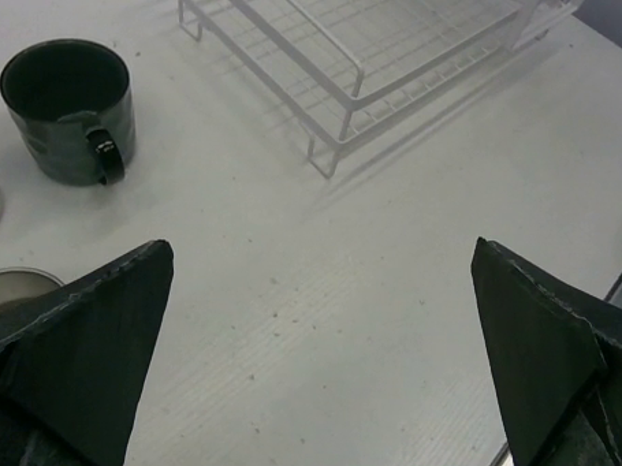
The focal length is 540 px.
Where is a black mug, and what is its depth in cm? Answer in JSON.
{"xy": [66, 88], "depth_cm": 44.9}
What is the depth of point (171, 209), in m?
0.452
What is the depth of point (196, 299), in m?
0.411
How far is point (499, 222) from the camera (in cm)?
51.6
